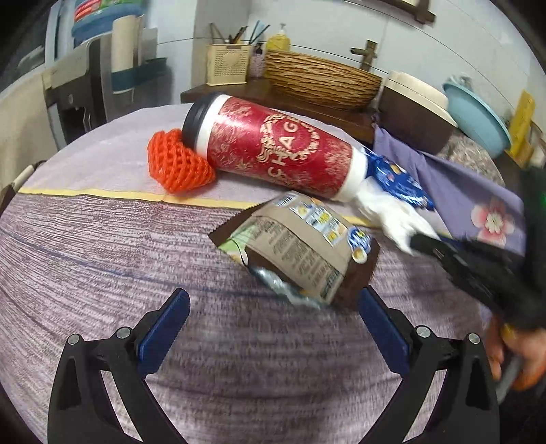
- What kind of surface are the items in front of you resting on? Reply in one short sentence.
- They are on a table covered with a greyish-purple, streaky patterned cloth.
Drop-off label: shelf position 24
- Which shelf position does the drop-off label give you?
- Shelf position 24
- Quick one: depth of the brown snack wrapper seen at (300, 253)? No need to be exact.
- 6 in
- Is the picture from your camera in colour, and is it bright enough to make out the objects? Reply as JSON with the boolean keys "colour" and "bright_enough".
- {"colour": true, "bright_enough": true}
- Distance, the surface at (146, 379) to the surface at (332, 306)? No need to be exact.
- 6 in
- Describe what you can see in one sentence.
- A brown packet, a red patterned cylinder with silvery ends and an orange mesh bundle lie on a cloth-covered table, with black-and-blue gripper fingers in front and a woven basket and other household items behind.
